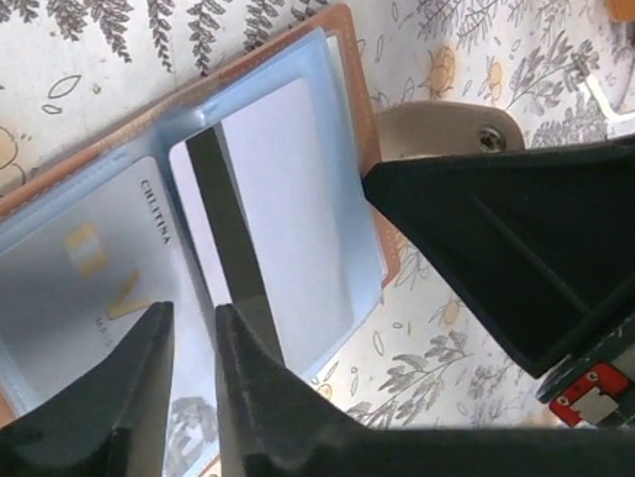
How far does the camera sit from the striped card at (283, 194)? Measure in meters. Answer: 0.178 m.
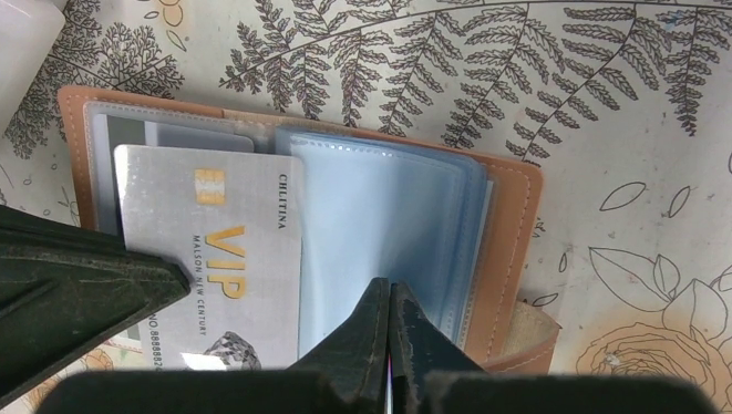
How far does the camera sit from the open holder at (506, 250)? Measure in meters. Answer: 0.134 m.
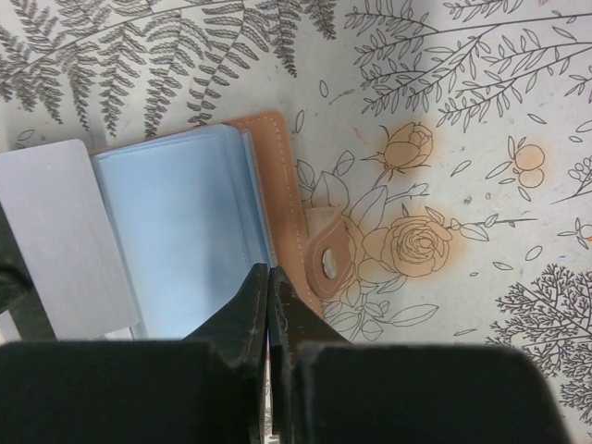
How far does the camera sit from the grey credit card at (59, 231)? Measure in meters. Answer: 0.156 m.
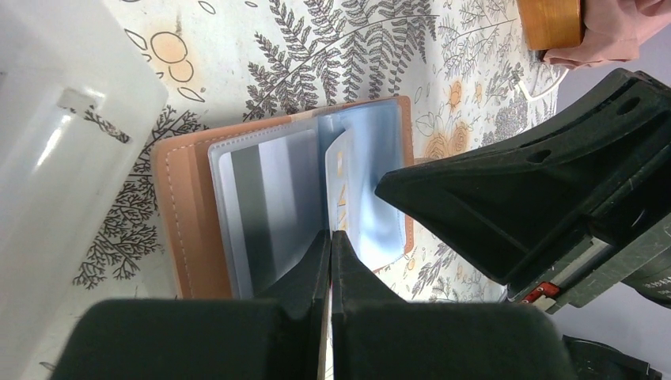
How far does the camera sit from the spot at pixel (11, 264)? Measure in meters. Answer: 0.061 m.
